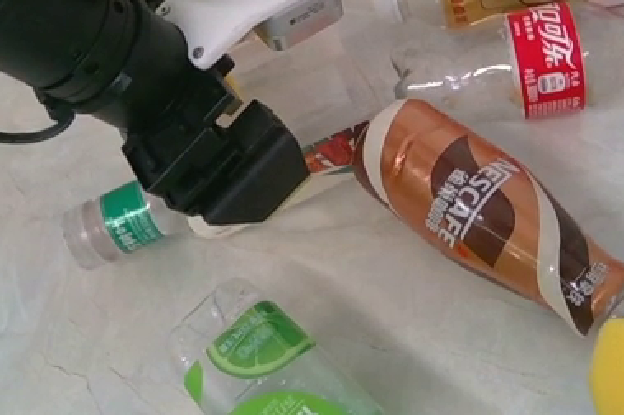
Would the brown Nescafe bottle seen at (x=478, y=219) survive a crop that discards the right half of the image?
=> No
For the brown Nescafe bottle seen at (x=478, y=219) to stay on its side of the gripper but get farther away, must it move right or left in the camera's view?
=> Right
